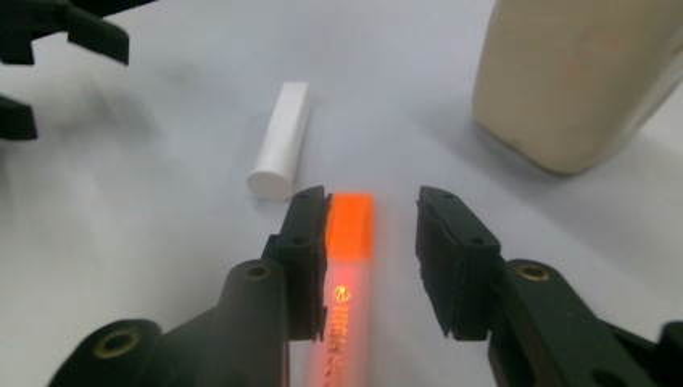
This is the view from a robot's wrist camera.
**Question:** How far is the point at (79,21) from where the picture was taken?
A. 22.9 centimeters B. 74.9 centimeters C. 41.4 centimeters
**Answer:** A. 22.9 centimeters

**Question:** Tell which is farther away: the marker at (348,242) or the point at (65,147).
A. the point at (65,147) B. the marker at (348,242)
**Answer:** A. the point at (65,147)

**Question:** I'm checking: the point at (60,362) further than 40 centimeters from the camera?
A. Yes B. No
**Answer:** B. No

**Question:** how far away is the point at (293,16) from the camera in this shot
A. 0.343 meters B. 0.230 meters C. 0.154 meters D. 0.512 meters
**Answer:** A. 0.343 meters

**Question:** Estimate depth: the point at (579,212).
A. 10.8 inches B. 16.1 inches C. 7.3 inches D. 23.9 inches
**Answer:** C. 7.3 inches

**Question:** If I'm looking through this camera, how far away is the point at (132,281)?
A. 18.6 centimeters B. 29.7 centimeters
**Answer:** A. 18.6 centimeters

